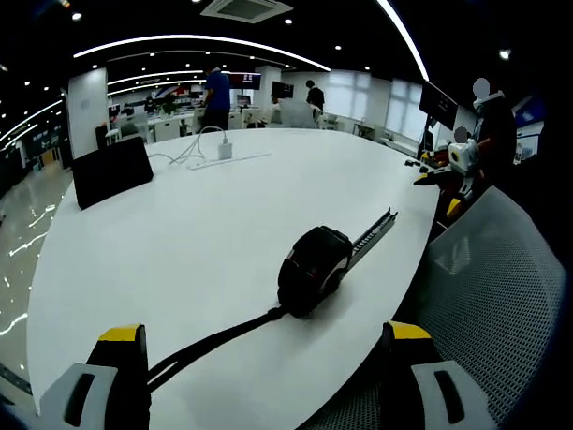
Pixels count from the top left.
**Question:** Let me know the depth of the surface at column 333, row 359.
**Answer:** Approx. 15.3 centimetres.

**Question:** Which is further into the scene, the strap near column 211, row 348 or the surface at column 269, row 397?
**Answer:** The strap near column 211, row 348.

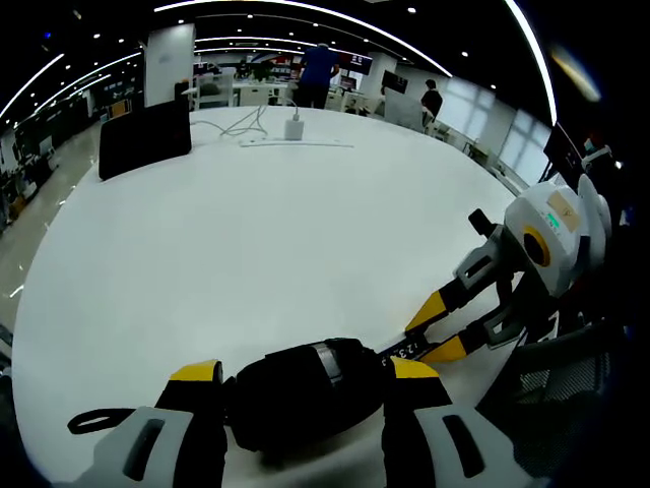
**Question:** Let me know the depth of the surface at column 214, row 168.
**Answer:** Approx. 33.5 centimetres.

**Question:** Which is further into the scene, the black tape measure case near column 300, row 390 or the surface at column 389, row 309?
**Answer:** The surface at column 389, row 309.

